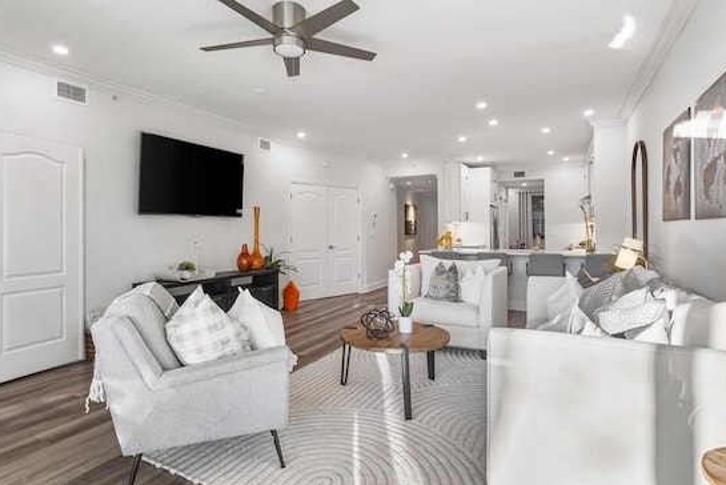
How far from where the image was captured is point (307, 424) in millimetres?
2530

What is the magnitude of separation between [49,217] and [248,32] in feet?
7.80

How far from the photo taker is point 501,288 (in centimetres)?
398

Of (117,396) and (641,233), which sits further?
(641,233)

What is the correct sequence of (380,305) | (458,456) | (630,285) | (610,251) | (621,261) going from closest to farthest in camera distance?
(458,456) < (630,285) < (621,261) < (610,251) < (380,305)

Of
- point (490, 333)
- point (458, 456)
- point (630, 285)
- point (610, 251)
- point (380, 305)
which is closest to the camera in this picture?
point (490, 333)

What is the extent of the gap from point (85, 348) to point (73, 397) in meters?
1.04

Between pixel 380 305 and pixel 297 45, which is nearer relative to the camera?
pixel 297 45

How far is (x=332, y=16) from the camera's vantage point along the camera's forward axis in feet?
7.95

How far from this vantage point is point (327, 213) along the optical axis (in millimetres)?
7433

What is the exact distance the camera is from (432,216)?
39.6 feet

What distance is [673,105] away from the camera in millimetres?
3013

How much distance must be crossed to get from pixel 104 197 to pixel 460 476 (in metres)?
4.02

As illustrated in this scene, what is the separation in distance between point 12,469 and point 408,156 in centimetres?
713

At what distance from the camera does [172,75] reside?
3.92 meters

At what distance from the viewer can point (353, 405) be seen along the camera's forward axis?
2.80 m

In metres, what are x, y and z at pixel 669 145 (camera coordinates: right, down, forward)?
(2.31, -0.73, 3.08)

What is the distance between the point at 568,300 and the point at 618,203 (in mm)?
3495

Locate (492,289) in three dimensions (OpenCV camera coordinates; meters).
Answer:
(1.14, 0.42, 3.63)

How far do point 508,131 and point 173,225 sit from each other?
473 cm

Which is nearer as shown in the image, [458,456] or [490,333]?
[490,333]

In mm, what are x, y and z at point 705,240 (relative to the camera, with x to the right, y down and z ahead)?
(1983, -12, 2370)

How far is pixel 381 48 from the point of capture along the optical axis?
10.9ft
